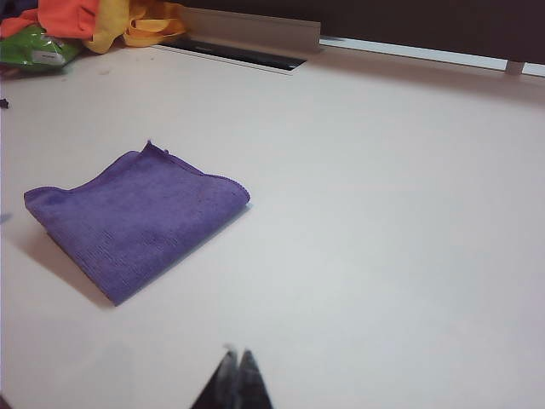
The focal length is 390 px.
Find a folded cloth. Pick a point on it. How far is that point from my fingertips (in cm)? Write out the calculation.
Where the fingertips would meet: pixel (241, 354), depth ≈ 9.6 cm
Folded cloth: pixel (137, 212), depth ≈ 37.0 cm
Ahead = object depth − fingertip depth = 37.0 − 9.6 = 27.4 cm
Right of the fingertips ≈ -12.4 cm
Down from the fingertips ≈ -2.8 cm
Total distance = √(ahead² + right² + down²) = √(27.4² + (-12.4)² + (-2.8)²) = 30.2 cm
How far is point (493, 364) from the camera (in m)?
0.25
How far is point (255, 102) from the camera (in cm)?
58.1
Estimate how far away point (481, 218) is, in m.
0.35
